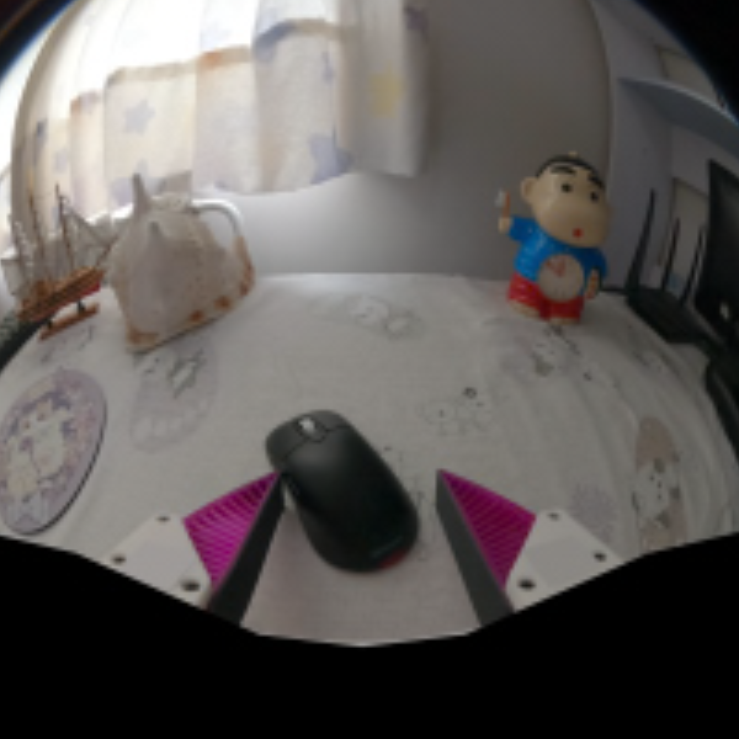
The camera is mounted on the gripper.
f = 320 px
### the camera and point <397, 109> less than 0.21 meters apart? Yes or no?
no

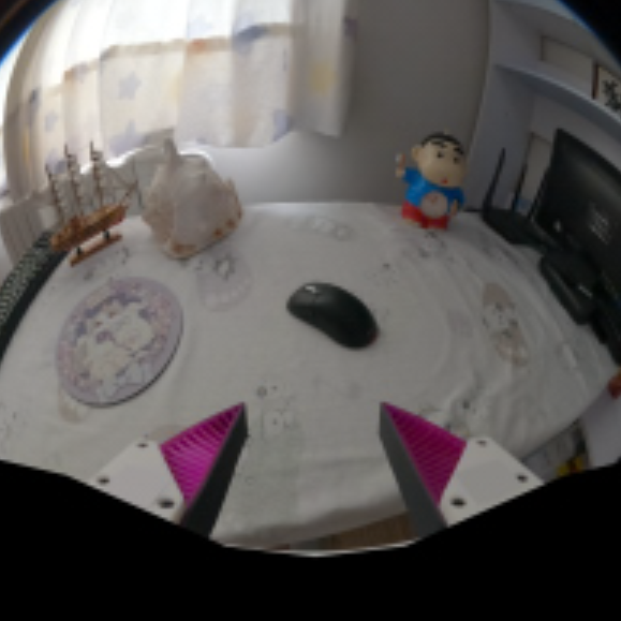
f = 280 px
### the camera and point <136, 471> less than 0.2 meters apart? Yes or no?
yes

